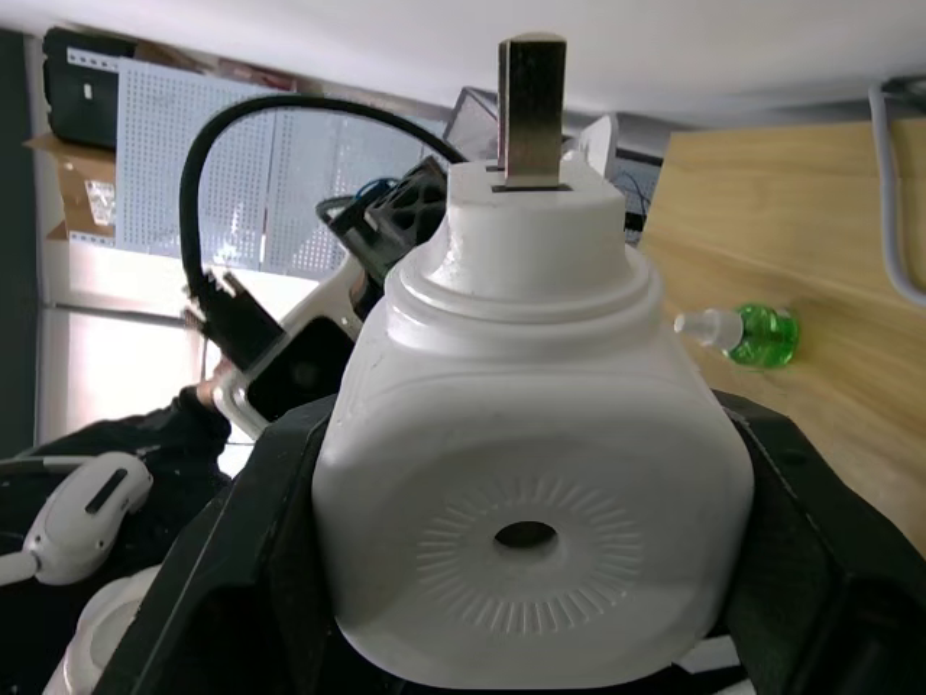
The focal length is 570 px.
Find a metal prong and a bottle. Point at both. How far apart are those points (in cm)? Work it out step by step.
Metal prong: at (531, 58), depth ≈ 6.8 cm
Bottle: at (757, 333), depth ≈ 41.1 cm
Difference in the image plane ≈ 20.9 cm
Depth difference = 41.1 - 6.8 = 34.3 cm
Distance = sqrt(difference in the image plane^2 + depth difference^2) = sqrt(20.9^2 + 34.3^2) = 40.2 cm
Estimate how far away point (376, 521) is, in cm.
6.9
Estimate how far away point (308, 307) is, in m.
0.205
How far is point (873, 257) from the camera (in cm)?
37.5
